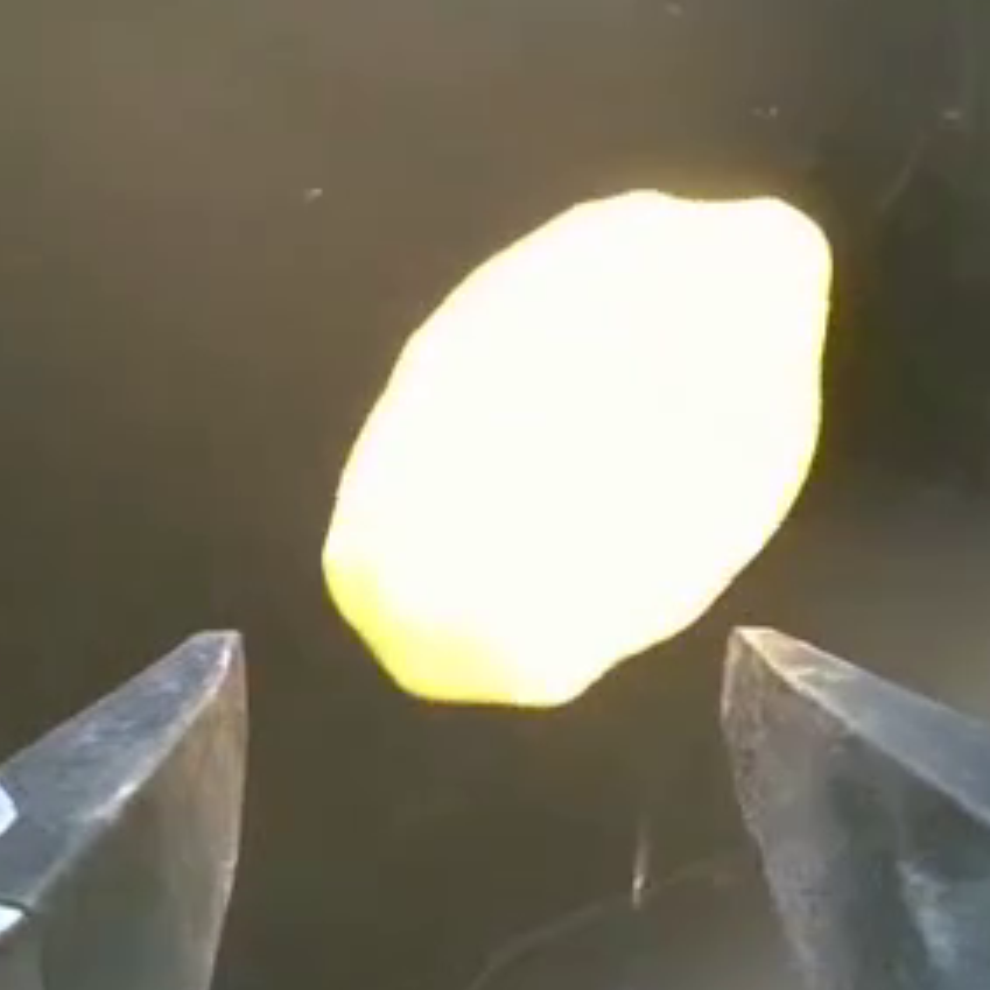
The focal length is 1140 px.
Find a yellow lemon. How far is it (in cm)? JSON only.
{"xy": [578, 453], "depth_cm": 13.0}
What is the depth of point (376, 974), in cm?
20.3
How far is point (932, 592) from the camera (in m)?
0.154
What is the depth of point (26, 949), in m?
0.056
